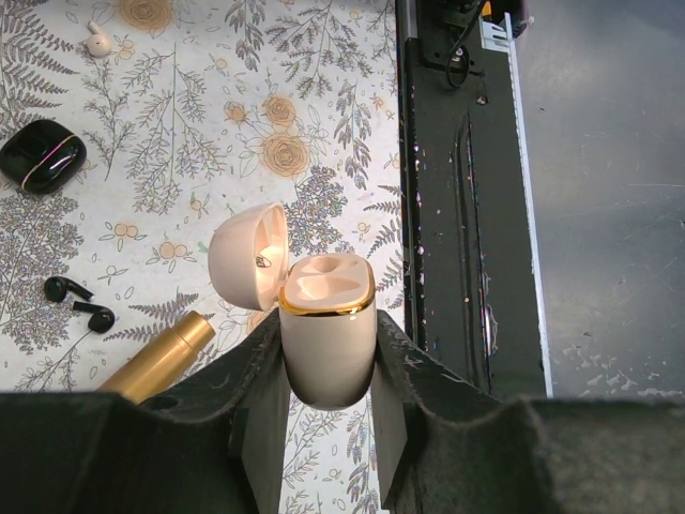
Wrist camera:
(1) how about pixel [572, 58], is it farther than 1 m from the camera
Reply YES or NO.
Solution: NO.
